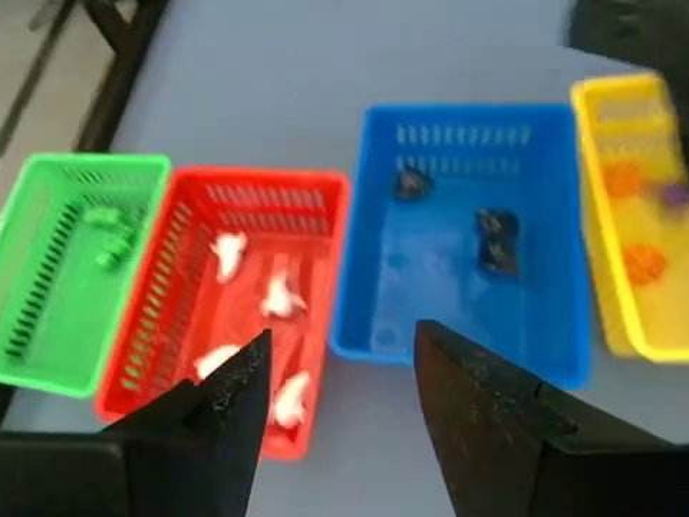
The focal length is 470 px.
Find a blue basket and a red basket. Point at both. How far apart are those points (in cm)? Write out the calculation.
Blue basket: pixel (472, 273), depth ≈ 27.8 cm
Red basket: pixel (244, 303), depth ≈ 30.1 cm
Gap across the image ≈ 14.0 cm
Depth gap = 30.1 - 27.8 = 2.3 cm
Straight-line distance = √(gap across the image² + depth gap²) = √(14.0² + 2.3²) = 14.2 cm
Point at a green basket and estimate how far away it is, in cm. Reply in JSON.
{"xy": [58, 273], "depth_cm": 33.9}
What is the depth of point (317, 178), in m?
0.27
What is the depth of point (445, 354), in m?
0.09
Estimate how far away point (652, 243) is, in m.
0.26
